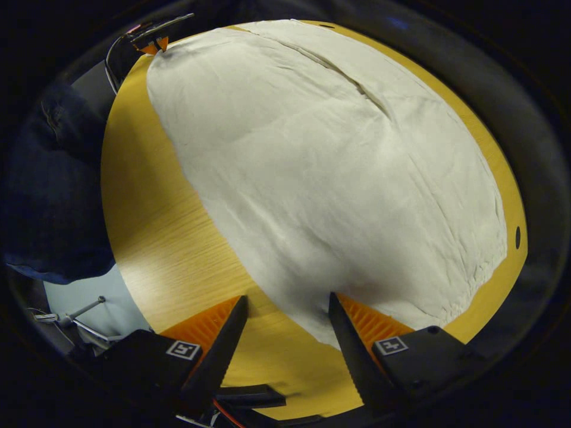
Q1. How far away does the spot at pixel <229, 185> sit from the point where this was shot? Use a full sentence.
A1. From where the picture was taken, the spot at pixel <229, 185> is about 0.157 metres away.

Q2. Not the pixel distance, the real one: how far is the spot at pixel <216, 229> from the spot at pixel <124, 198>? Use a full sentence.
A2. The distance of the spot at pixel <216, 229> from the spot at pixel <124, 198> is about 0.130 metres.

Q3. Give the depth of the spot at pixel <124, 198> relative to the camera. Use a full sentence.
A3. From where the picture was taken, the spot at pixel <124, 198> is about 0.158 metres away.

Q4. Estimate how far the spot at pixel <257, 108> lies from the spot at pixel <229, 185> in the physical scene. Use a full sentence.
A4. From the spot at pixel <229, 185> to the spot at pixel <257, 108> it is 0.097 metres.

